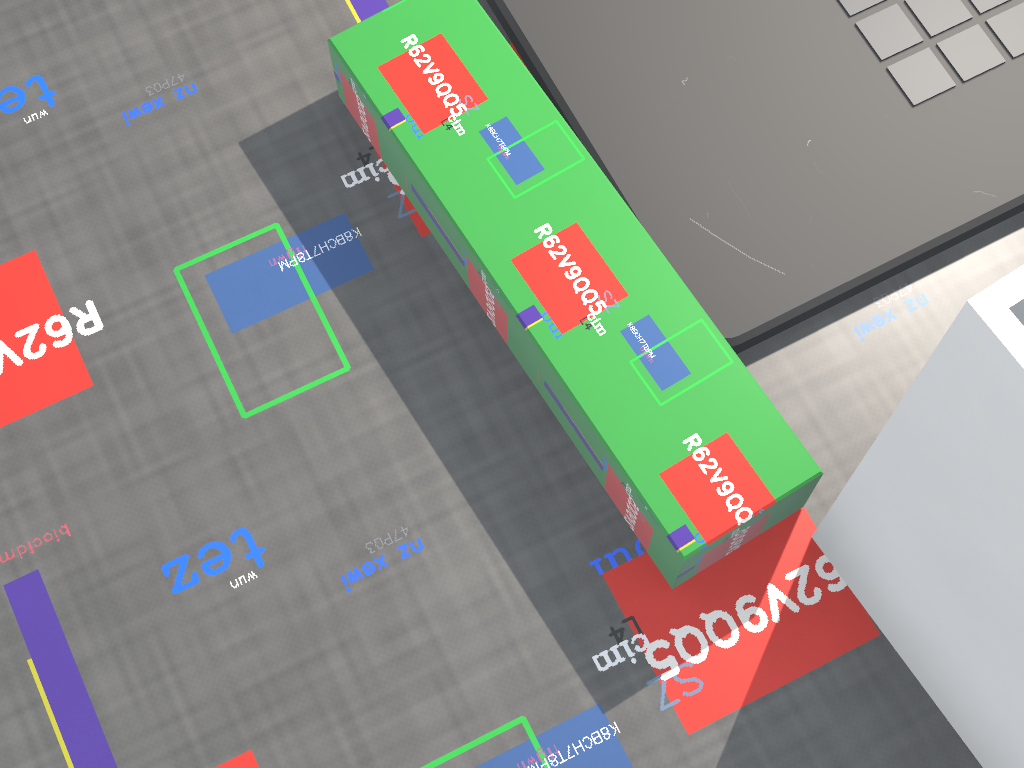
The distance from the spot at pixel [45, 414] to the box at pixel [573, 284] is 166 millimetres.
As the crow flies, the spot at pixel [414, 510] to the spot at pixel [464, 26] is 150 millimetres.
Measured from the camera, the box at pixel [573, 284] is 441 millimetres away.
